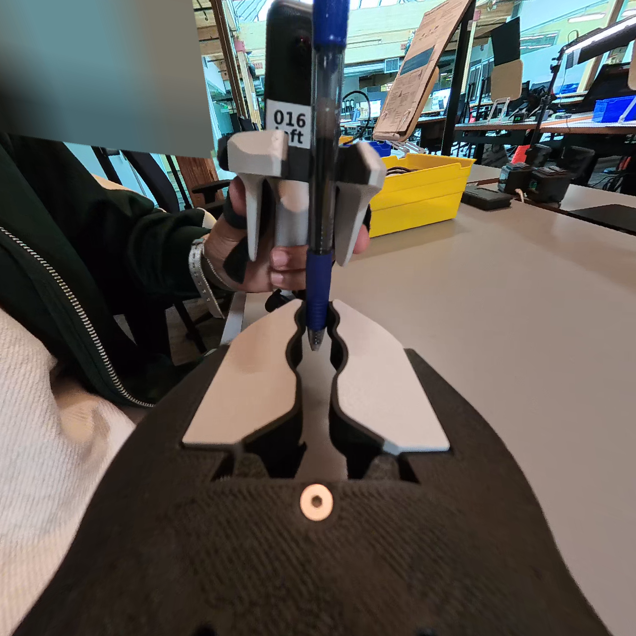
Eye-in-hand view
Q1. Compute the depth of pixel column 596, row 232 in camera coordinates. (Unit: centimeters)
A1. It's roughly 42.1 cm from the lens.

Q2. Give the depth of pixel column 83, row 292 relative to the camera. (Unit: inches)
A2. Somewhere near 8.6 in.

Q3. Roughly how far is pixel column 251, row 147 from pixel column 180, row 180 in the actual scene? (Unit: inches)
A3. About 67.2 in, straight-line.

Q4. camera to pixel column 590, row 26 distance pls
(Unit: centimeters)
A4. Somewhere near 467.5 cm.

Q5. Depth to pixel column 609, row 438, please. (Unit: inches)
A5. Looks like 7.0 in.

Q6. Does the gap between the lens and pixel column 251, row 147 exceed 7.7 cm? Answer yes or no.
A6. yes

